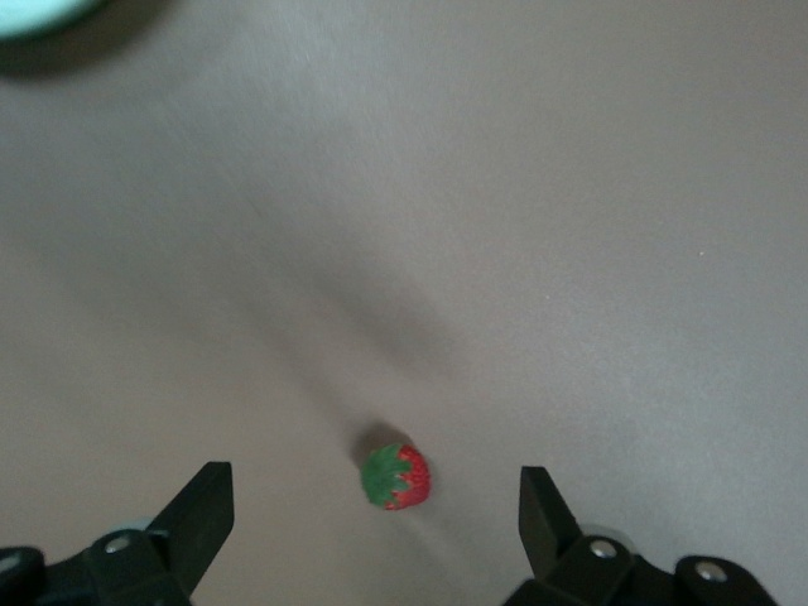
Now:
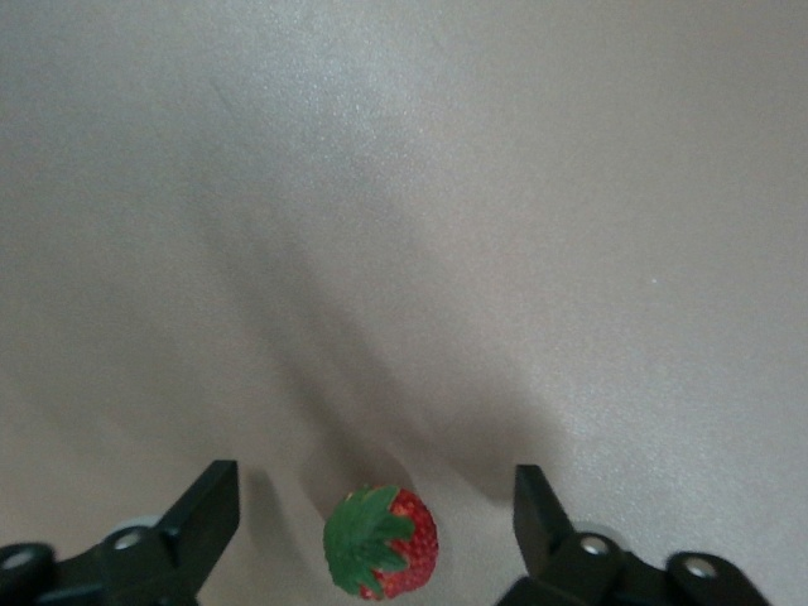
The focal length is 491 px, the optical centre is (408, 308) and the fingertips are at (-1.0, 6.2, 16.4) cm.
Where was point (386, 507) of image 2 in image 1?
[395, 456]
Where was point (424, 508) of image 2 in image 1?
[419, 453]
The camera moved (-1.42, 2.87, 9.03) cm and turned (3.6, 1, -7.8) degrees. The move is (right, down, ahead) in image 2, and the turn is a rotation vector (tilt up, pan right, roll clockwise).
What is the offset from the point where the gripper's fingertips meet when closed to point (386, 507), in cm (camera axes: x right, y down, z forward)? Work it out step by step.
In image 1: (395, 456)
Lens distortion: small
With the camera's turn undone = (395, 456) rotated by (-3.6, -1, 7.8) degrees = (364, 487)
Shift in x = 364 − 386 = -22 px
Pixels from centre = 364 − 408 = -44 px
Depth = (focal length × move right − pixels from centre × move ahead) ÷ shift = (491 × (-1.42) − (-44) × 9.03) ÷ (-22) = (-697.22 − (-397.32)) ÷ (-22) = -299.9 ÷ (-22) = 13.6 cm
Right of the camera = (x − centre x) × depth ÷ focal length = (386 − 408) × 13.6 ÷ 491 = -0.6 cm
Down from the camera = (y − centre y) × depth ÷ focal length = (507 − 308) × 13.6 ÷ 491 = 5.5 cm
From the fingertips = (right, down, depth) − fingertips = (-0.6, 5.5, 13.6) − (-1.0, 6.2, 16.4) = (0.4, -0.7, -2.8) cm
Is that point where the fingertips would close? maybe
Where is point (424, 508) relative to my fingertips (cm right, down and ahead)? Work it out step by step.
In image 1: (419, 453)
Lens distortion: small
With the camera's turn undone = (419, 453) rotated by (-3.6, -1, 7.8) degrees = (388, 487)
Shift in x = 388 − 424 = -36 px
Pixels from centre = 388 − 408 = -20 px
Depth = (focal length × move right − pixels from centre × move ahead) ÷ shift = (491 × (-1.42) − (-20) × 9.03) ÷ (-36) = (-697.22 − (-180.6)) ÷ (-36) = -516.62 ÷ (-36) = 14.4 cm
Right of the camera = (x − centre x) × depth ÷ focal length = (424 − 408) × 14.4 ÷ 491 = 0.5 cm
Down from the camera = (y − centre y) × depth ÷ focal length = (508 − 308) × 14.4 ÷ 491 = 5.9 cm
From the fingertips = (right, down, depth) − fingertips = (0.5, 5.9, 14.4) − (-1.0, 6.2, 16.4) = (1.5, -0.3, -2.0) cm
Is that point where the fingertips would close? yes
